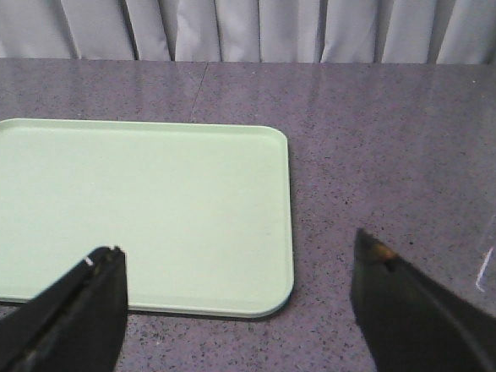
* **gripper tip distance to the tray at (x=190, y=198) (inches):** 12.2
